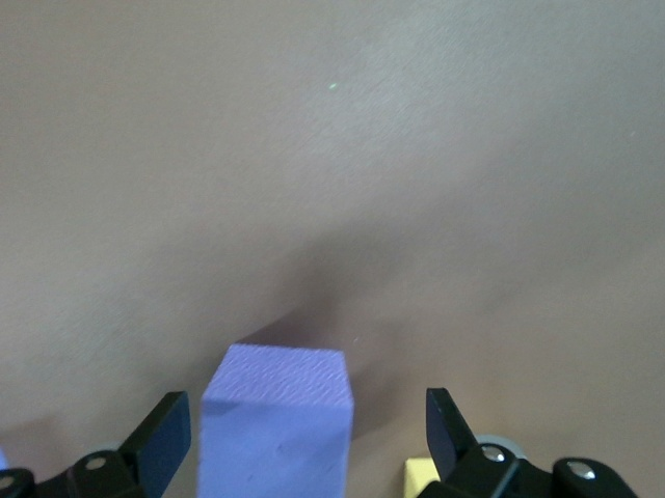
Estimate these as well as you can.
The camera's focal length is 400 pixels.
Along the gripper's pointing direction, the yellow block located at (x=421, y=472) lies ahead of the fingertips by 4.9 cm.
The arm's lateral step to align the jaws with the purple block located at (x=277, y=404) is 1.2 cm left.
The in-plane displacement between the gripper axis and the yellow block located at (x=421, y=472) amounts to 5.9 cm right and 6.9 cm down.
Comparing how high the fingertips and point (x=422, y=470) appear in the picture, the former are higher.
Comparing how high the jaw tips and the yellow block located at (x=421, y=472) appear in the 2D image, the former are higher.
